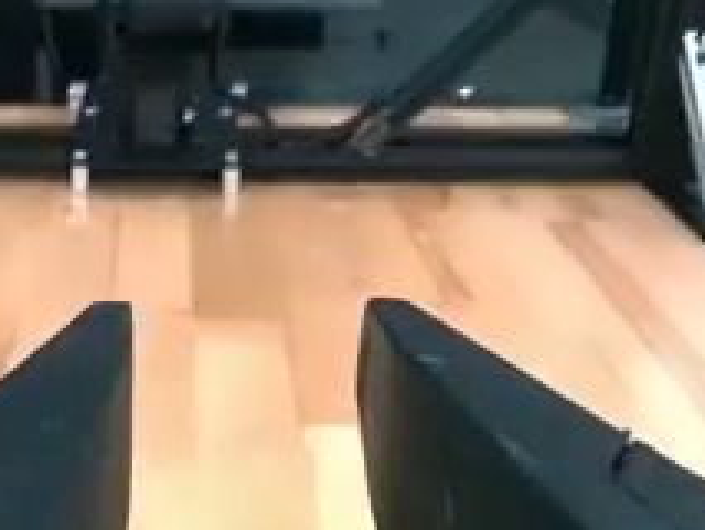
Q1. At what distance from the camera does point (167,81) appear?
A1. approx. 73.7 centimeters

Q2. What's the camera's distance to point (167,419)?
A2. approx. 49.3 centimeters

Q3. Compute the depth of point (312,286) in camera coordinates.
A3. approx. 62.6 centimeters

